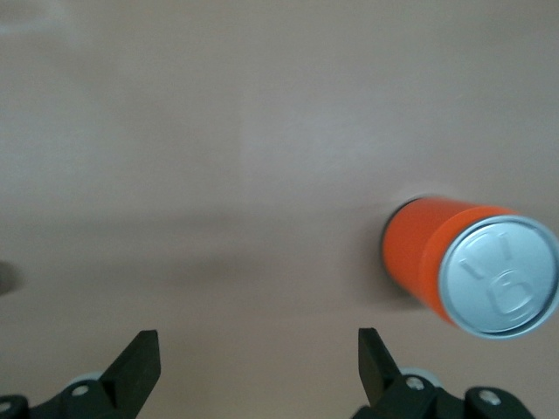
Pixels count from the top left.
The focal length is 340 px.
gripper approach offset of the orange can @ (480, 264): 26.7 cm.
left or right from the gripper to the orange can @ (480, 264): Right.
